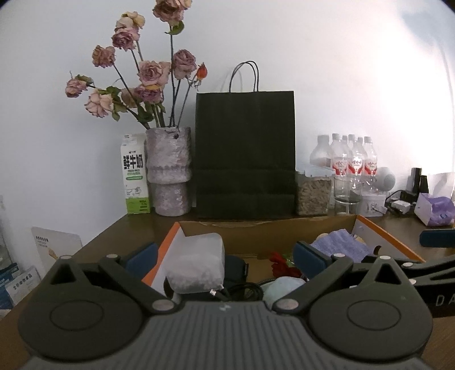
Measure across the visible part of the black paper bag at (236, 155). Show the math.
Physical span ≈ 25.9 cm
Edges: (193, 157), (295, 154)
Span in the image = √((295 − 193)² + (157 − 154)²) = 102 px
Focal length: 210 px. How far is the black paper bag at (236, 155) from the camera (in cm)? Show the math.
Depth = focal length × physical span ÷ span in the image = 210 × 25.9 ÷ 102 = 53.3 cm
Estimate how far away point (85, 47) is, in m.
0.569
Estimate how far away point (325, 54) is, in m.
0.537
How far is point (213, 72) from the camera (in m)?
0.581
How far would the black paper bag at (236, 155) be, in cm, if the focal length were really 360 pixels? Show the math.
Depth = focal length × physical span ÷ span in the image = 360 × 25.9 ÷ 102 = 91.4 cm
